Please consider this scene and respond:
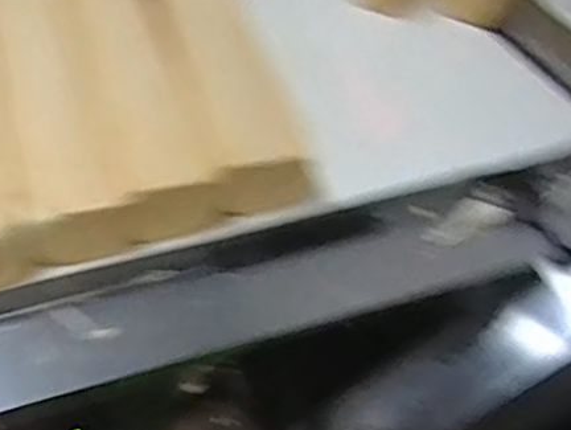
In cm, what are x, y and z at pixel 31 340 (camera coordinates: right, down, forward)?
(-17.1, 8.4, 50.1)

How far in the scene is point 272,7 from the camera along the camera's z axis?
0.808 m

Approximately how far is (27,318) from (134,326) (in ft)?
0.242

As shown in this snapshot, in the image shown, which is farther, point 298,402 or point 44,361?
point 298,402

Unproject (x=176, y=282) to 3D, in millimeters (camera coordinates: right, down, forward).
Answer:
(-78, 48, 547)

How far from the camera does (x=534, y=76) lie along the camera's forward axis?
2.573 ft

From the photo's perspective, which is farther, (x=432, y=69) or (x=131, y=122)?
(x=432, y=69)

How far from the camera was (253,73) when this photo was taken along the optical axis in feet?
2.212

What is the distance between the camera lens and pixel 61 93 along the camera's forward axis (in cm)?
61.8

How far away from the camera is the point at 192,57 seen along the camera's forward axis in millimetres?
669

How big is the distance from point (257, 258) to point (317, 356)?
15.2 cm

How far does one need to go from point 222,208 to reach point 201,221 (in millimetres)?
19

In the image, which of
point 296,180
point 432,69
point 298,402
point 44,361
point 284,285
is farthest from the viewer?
point 432,69

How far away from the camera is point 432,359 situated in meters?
0.658

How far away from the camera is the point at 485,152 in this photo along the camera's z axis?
0.793 metres

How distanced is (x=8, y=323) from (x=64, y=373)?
57 mm

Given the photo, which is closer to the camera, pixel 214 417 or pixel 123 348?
pixel 123 348

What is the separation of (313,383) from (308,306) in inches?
5.65

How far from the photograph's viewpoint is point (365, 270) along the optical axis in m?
0.575

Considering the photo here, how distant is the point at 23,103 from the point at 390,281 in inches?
12.59

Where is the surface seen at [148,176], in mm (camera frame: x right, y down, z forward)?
(-100, -28, 556)

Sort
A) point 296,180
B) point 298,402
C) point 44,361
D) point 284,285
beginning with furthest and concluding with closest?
point 298,402
point 296,180
point 284,285
point 44,361

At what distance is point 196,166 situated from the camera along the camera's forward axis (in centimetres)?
57.1
